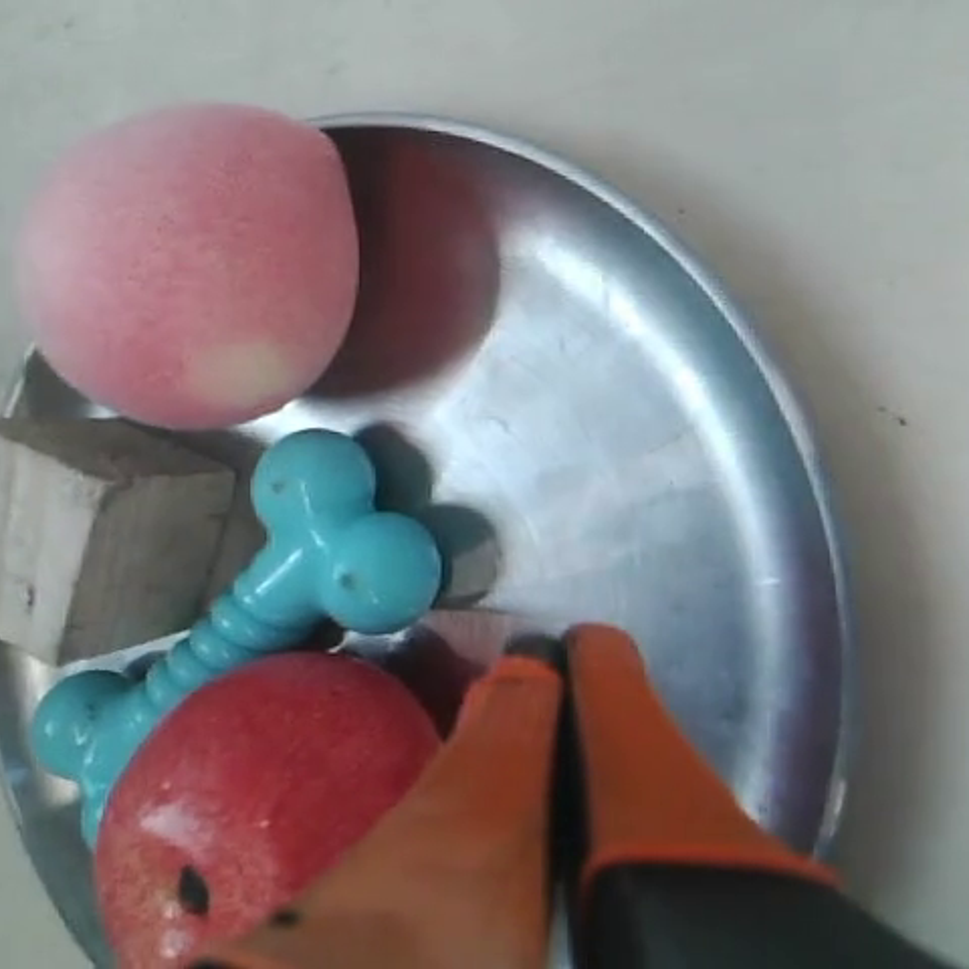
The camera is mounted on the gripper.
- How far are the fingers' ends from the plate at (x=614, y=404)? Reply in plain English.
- Distance is 12.8 centimeters.
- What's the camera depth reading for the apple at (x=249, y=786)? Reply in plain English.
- Maybe 20.6 centimeters.
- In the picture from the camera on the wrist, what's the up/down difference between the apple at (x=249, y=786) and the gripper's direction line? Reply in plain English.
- Target offset 6.6 centimeters down.
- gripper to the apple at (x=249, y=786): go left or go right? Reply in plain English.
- Left for the apple at (x=249, y=786).
